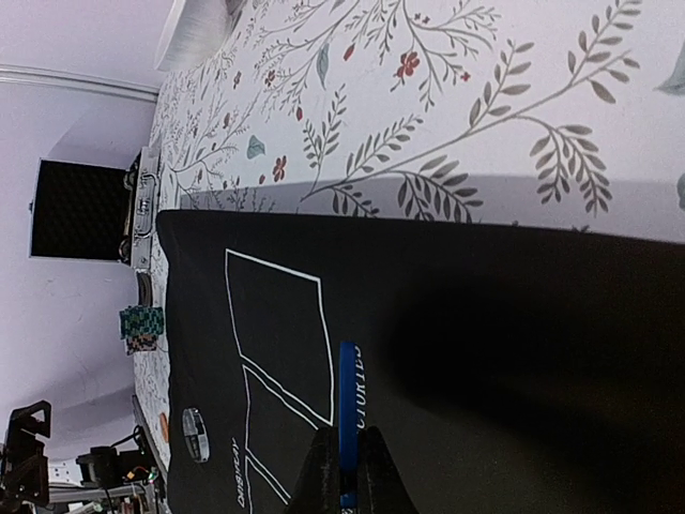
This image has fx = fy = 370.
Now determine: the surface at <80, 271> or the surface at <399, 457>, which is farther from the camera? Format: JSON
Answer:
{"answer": "surface at <80, 271>"}
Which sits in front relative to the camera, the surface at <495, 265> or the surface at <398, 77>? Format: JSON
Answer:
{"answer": "surface at <495, 265>"}
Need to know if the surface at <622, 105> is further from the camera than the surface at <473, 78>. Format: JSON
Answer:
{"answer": false}
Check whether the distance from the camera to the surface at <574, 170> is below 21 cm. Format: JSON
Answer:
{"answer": true}
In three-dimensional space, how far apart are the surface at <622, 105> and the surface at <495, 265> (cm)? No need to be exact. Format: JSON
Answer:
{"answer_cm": 6}
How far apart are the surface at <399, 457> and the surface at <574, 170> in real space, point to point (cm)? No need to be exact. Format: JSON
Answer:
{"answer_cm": 12}
